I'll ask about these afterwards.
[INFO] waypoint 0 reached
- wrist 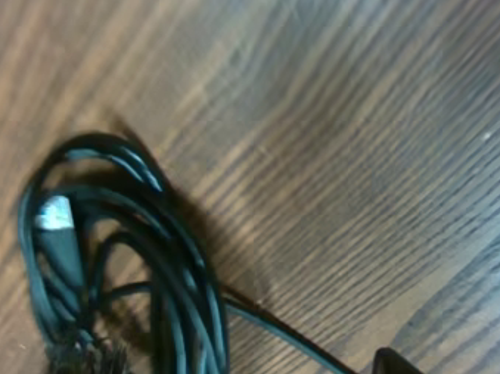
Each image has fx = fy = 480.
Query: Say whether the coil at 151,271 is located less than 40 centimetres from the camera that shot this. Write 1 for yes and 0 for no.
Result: 1
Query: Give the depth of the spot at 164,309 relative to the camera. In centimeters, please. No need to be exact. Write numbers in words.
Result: seventeen centimetres
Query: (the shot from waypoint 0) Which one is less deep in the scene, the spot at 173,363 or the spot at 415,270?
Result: the spot at 415,270
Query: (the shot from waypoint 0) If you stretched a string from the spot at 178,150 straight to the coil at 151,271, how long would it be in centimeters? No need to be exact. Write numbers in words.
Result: four centimetres
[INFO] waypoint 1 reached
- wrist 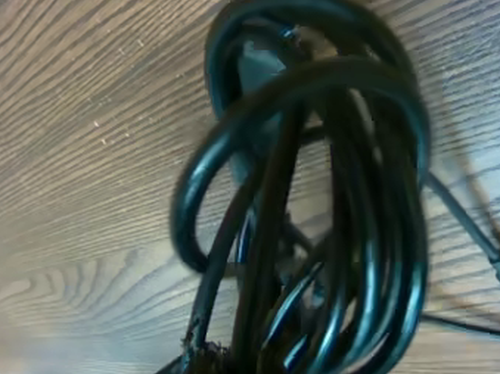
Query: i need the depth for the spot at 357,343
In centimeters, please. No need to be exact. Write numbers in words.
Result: thirteen centimetres
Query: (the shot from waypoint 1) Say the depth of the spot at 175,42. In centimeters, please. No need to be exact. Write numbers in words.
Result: nineteen centimetres
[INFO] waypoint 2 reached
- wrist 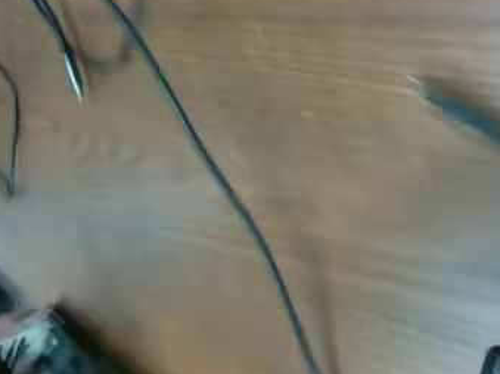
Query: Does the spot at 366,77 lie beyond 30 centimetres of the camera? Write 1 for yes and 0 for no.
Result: 0
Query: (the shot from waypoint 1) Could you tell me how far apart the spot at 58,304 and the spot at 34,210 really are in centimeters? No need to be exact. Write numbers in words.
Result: fourteen centimetres
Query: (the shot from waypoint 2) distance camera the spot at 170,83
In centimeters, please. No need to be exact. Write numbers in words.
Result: twenty-eight centimetres
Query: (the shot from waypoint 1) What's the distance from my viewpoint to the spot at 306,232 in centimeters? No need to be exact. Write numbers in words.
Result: twenty-three centimetres
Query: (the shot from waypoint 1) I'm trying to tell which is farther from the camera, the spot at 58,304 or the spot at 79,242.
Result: the spot at 58,304
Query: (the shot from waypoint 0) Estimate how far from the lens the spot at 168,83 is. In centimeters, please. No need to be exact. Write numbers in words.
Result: fifteen centimetres
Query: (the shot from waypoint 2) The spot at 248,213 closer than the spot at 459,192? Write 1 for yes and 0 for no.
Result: 0
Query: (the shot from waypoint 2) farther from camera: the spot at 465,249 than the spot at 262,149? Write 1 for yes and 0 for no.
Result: 0
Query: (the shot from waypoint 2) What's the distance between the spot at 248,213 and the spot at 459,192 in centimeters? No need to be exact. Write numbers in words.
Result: twelve centimetres
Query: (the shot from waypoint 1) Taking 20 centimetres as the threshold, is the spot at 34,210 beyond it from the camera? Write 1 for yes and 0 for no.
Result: 1
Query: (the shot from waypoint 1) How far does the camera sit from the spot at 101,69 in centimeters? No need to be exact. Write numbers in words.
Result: twenty-two centimetres
